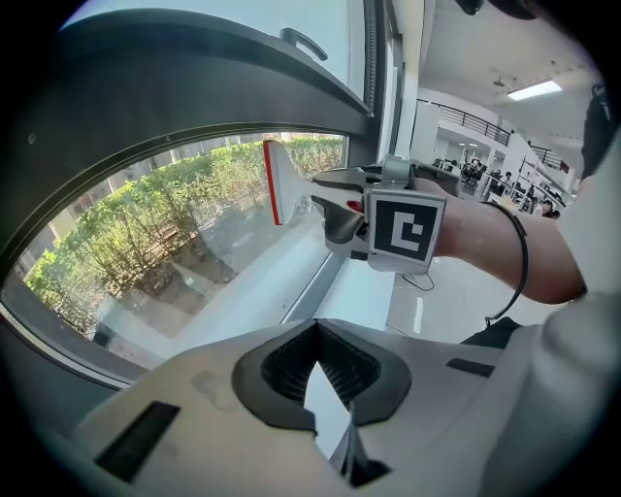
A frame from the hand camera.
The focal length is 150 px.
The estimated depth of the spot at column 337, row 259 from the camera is 77.0 centimeters.
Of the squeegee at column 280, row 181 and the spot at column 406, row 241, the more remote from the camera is the squeegee at column 280, row 181.
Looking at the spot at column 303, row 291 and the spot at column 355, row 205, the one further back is the spot at column 303, row 291.
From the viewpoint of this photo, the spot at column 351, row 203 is 17.6 centimeters away.
